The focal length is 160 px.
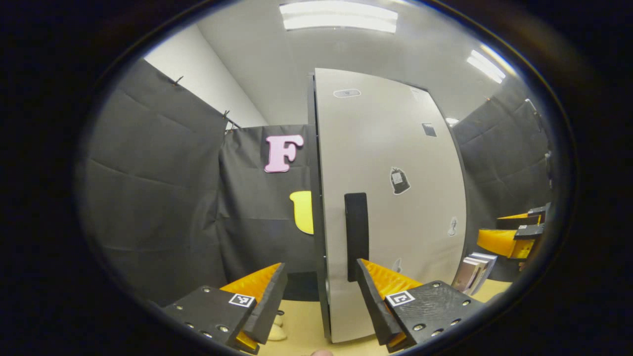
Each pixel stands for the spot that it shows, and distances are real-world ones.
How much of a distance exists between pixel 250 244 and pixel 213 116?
1.215 m

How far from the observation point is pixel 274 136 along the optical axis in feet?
4.011

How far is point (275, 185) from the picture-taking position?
1036 mm

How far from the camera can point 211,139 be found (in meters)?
1.020

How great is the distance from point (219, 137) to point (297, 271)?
1305mm

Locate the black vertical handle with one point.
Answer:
(356, 235)

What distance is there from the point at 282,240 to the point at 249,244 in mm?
213

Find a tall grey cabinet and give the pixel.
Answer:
[395, 148]

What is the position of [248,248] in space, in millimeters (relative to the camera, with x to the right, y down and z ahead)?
(-419, 476, 837)

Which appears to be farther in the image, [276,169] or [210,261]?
[276,169]

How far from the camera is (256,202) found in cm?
96.6

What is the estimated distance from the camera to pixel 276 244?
87.2cm

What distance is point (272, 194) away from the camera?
39.59 inches

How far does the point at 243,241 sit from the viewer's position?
0.849 meters

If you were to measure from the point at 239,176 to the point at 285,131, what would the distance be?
566 mm

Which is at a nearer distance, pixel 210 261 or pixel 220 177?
pixel 210 261

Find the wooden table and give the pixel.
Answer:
(306, 331)

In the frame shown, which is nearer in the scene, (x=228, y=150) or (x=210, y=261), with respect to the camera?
(x=210, y=261)

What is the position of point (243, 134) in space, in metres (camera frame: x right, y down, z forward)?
(-0.627, -0.451, 1.204)

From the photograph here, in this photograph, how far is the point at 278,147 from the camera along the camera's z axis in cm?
117.4
